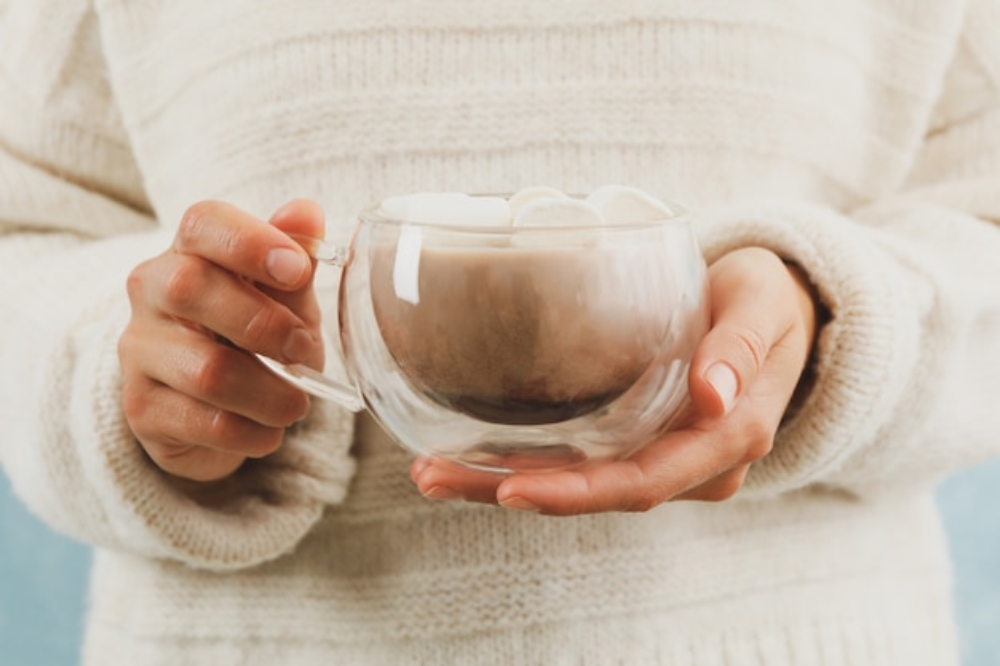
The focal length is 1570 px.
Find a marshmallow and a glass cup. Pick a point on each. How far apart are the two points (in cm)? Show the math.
Marshmallow: pixel (448, 210), depth ≈ 41.8 cm
Glass cup: pixel (515, 336), depth ≈ 40.7 cm
Gap across the image ≈ 3.8 cm
Depth gap = 41.8 - 40.7 = 1.1 cm
Straight-line distance = sqrt(gap across the image^2 + depth gap^2) = sqrt(3.8^2 + 1.1^2) = 4.0 cm
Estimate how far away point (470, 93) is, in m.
0.612
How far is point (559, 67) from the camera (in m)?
0.618
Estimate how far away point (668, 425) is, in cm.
45.6
